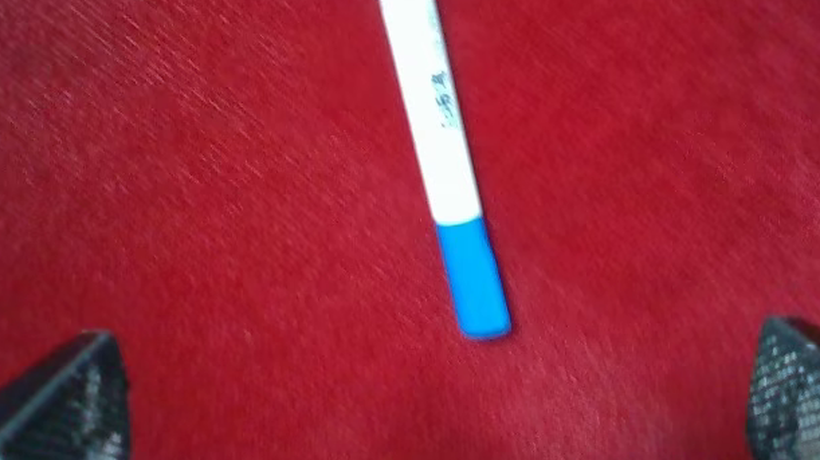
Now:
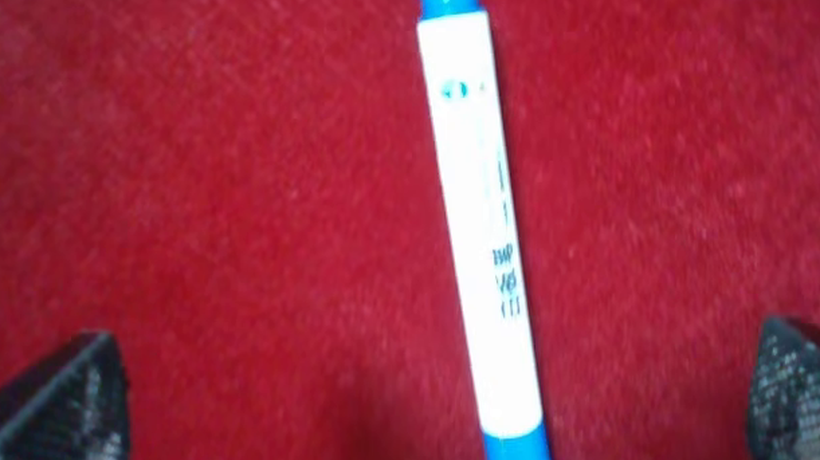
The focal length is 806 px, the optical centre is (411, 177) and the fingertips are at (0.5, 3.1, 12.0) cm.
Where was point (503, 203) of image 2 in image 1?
[435, 40]
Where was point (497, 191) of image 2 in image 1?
[429, 30]
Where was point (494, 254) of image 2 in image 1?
[433, 77]
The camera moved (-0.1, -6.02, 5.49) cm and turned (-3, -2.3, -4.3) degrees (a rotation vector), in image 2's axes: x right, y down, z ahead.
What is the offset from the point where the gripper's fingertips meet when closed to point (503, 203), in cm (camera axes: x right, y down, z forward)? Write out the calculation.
Match in image 1: (435, 40)
Lens distortion: small
With the camera's turn undone = (435, 40) rotated by (3, 2.3, 4.3) degrees = (480, -1)
Disparity in y = -1 - 203 = -204 px
Pixels from centre = -1 - 177 = -178 px
Depth = (focal length * move down - pixels from centre * move ahead) / disparity = (806 * (-6.02) - (-178) * 5.49) / (-204) = (-4852.12 - (-977.22)) / (-204) = -3874.9 / (-204) = 19.0 cm
Right of the camera = (x - centre x) * depth / focal length = (503 - 411) * 19.0 / 806 = 2.2 cm
Down from the camera = (y - centre y) * depth / focal length = (203 - 177) * 19.0 / 806 = 0.6 cm
From the fingertips = (right, down, depth) - fingertips = (2.2, 0.6, 19.0) - (0.5, 3.1, 12.0) = (1.7, -2.5, 7.0) cm
Is that point where the fingertips would close? no
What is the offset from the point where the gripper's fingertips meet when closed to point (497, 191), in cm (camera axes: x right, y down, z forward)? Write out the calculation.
Match in image 1: (429, 30)
Lens distortion: small
With the camera's turn undone = (429, 30) rotated by (3, 2.3, 4.3) degrees = (474, -11)
Disparity in y = -11 - 191 = -202 px
Pixels from centre = -11 - 177 = -188 px
Depth = (focal length * move down - pixels from centre * move ahead) / disparity = (806 * (-6.02) - (-188) * 5.49) / (-202) = (-4852.12 - (-1032.12)) / (-202) = -3820 / (-202) = 18.9 cm
Right of the camera = (x - centre x) * depth / focal length = (497 - 411) * 18.9 / 806 = 2.0 cm
Down from the camera = (y - centre y) * depth / focal length = (191 - 177) * 18.9 / 806 = 0.3 cm
From the fingertips = (right, down, depth) - fingertips = (2.0, 0.3, 18.9) - (0.5, 3.1, 12.0) = (1.5, -2.8, 6.9) cm
Is that point where the fingertips would close? no
